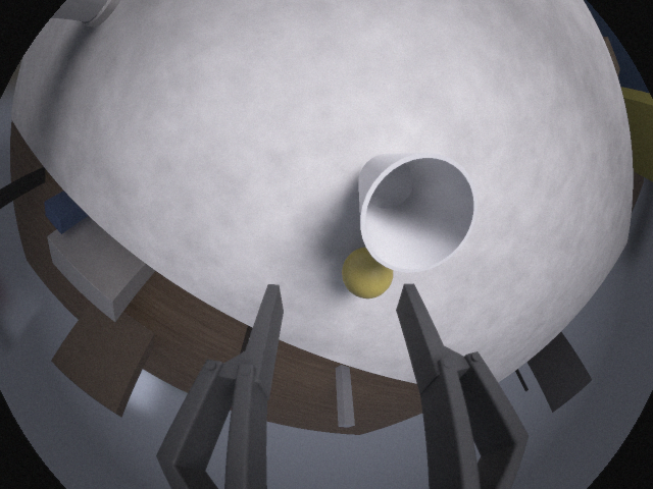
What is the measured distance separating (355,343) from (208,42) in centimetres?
46.3

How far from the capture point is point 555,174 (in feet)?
0.65

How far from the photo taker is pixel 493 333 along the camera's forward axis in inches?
14.92

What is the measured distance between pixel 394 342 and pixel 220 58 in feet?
1.55

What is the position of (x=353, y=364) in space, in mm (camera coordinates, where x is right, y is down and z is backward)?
(53, 235, -390)

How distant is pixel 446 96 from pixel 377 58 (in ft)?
0.26

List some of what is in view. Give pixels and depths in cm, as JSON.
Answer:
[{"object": "cup", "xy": [415, 209], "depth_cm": 20.3}, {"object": "ball", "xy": [365, 274], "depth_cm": 21.1}]

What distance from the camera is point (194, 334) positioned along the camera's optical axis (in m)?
1.85

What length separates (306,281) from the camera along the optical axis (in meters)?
0.28

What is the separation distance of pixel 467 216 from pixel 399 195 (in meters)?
0.09

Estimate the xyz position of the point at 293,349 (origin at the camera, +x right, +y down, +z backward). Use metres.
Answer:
(-0.312, 0.993, -1.915)

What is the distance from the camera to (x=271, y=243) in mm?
251

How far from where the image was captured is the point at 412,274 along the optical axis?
0.912 feet

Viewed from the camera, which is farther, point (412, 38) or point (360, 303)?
point (360, 303)

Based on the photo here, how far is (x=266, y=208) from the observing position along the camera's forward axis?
229 millimetres

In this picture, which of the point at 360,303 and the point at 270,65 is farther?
the point at 360,303

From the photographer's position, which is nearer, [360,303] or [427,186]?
[427,186]

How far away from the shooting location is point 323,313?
31.0cm
